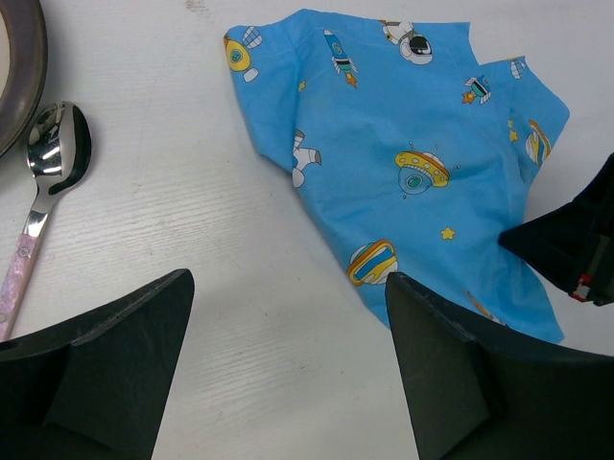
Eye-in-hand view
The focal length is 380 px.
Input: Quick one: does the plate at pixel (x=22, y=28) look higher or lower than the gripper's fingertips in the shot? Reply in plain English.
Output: The plate at pixel (x=22, y=28) is higher in the shot.
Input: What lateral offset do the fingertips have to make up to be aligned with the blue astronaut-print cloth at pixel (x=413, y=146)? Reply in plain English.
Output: In the left-right direction, the blue astronaut-print cloth at pixel (x=413, y=146) is displaced from the claw by 10.5 centimetres right.
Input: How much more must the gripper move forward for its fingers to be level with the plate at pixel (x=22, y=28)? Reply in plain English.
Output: The fingertips would draw level with the plate at pixel (x=22, y=28) after a forward move of 18.9 centimetres.
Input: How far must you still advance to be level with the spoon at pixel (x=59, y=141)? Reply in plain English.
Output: Projected onto the approach axis, the distance from the fingertips to the spoon at pixel (x=59, y=141) comes to 12.8 centimetres.
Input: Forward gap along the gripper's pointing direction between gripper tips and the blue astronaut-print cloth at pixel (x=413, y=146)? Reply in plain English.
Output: In the pointing direction, the distance still to close between the jaws and the blue astronaut-print cloth at pixel (x=413, y=146) is 20.0 centimetres.
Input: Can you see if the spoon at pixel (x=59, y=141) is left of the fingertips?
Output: Yes
